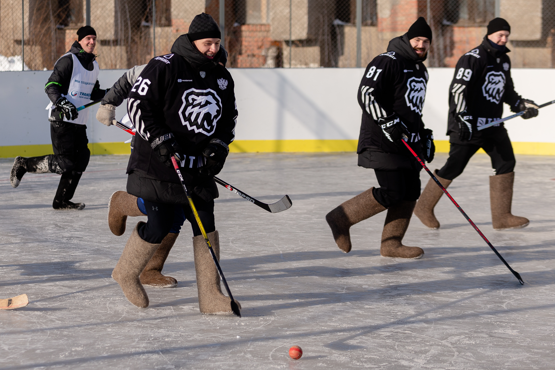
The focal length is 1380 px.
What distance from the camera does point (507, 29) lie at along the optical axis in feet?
31.8

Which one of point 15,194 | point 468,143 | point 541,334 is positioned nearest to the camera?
point 541,334

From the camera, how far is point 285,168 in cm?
1678

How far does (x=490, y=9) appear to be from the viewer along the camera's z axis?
2694cm

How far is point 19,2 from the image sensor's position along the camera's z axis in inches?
819

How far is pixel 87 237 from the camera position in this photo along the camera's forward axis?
9.32 m

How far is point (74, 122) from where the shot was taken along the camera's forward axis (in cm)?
1117

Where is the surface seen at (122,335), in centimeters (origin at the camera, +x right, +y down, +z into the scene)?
(-63, 61, 557)

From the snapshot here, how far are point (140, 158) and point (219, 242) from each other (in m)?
1.44

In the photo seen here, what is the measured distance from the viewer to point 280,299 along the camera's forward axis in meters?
6.70

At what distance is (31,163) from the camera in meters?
11.5

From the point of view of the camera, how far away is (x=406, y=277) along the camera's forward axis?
24.7 feet

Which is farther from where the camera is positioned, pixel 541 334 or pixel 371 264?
pixel 371 264

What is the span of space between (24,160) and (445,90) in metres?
9.50

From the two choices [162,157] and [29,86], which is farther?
[29,86]

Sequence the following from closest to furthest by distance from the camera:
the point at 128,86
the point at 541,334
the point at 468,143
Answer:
the point at 541,334
the point at 128,86
the point at 468,143

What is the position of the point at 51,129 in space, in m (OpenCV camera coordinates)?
(-1.82, -0.44, 11.09)

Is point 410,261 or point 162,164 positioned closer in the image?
point 162,164

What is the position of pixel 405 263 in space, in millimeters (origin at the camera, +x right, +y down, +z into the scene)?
(758, 468, 8172)

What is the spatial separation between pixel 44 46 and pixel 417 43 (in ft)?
44.1

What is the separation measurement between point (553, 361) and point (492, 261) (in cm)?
324

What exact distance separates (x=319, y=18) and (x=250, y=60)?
1946 millimetres

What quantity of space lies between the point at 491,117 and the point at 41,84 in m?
9.05
